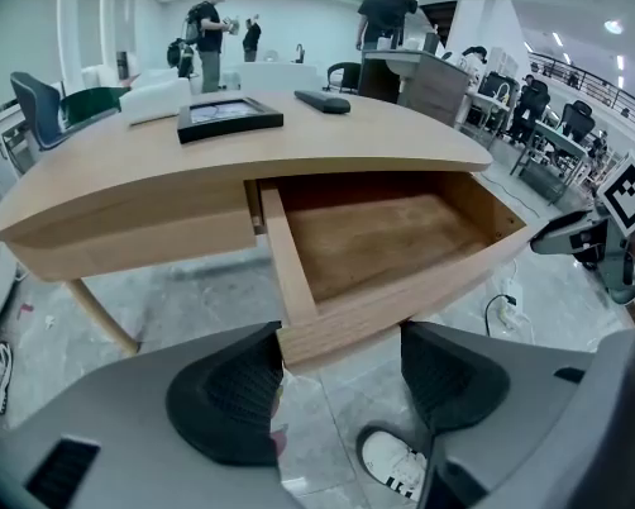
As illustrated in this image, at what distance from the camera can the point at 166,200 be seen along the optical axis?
0.518 feet

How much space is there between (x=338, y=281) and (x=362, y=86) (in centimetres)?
188.0

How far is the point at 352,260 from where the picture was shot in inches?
6.17

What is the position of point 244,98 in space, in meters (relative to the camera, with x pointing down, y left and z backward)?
(-0.247, 0.126, -0.244)

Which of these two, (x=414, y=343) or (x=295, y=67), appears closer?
(x=414, y=343)

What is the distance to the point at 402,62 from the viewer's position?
780 mm

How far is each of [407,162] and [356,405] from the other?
49.4 centimetres

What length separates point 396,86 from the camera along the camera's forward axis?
124.1cm

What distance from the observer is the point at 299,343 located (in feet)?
0.25

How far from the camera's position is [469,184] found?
195mm

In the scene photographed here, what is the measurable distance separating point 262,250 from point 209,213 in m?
0.46

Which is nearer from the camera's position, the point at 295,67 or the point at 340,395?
the point at 340,395

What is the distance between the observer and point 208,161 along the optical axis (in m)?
0.13

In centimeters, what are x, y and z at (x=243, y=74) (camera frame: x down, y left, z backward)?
(-160.7, 73.8, -126.3)

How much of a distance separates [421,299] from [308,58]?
18.536ft

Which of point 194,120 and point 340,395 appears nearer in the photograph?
point 194,120

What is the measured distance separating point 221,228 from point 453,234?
0.867ft

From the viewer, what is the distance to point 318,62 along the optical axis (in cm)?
333.1

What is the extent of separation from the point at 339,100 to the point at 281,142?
17.6 cm

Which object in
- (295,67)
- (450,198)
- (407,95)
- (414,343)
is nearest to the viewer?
(414,343)

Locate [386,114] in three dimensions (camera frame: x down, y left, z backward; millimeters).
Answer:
(-288, -138, -315)

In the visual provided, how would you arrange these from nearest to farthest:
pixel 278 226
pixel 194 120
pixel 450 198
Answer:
1. pixel 278 226
2. pixel 194 120
3. pixel 450 198

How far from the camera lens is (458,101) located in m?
0.84
